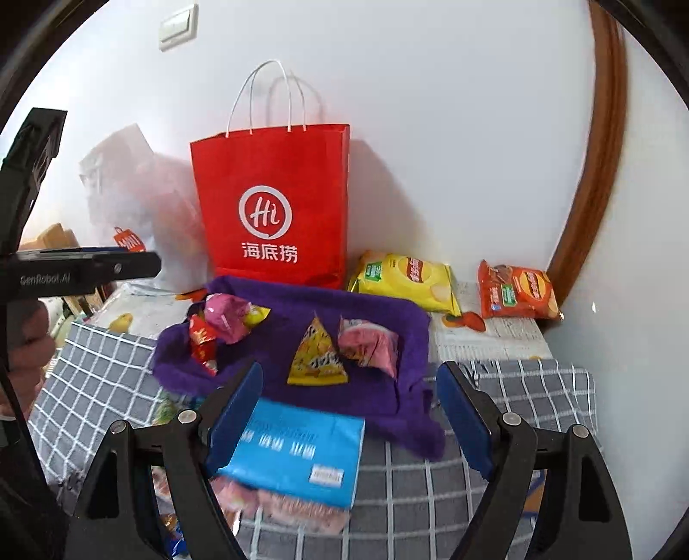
<question>Give the 3D distance separating the cloth at 302,310 and the yellow triangular sachet at 317,356. Roughly is fine. Say it as you would aloud.</question>
<answer>one hundred twenty-one millimetres</answer>
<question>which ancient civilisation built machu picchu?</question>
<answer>the inca</answer>
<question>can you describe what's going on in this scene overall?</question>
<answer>a bunch of snack packets and bags are laid out on a grey and white checked cloth against a white wall, with some of them sitting on a purple cloth. a red paper shopping bag and a whitish plastic bag stand at the back, and a blue packet lies near the front. black gripper jaws with blue pads reach in from the bottom, and a mirror-like curved frame runs around the edges.</answer>
<question>need distance pixel 529,339 to the orange crisp bag at 517,293
Roughly is fine. Say it as you would aloud.</question>
<answer>ninety millimetres</answer>
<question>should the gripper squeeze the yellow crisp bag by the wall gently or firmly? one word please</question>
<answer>gently</answer>
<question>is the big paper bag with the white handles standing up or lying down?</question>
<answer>standing upright</answer>
<question>How far away from the viewer does the orange crisp bag at 517,293 sit? Roughly is fine. Say it as you would aloud.</question>
<answer>four hundred twenty-seven millimetres</answer>
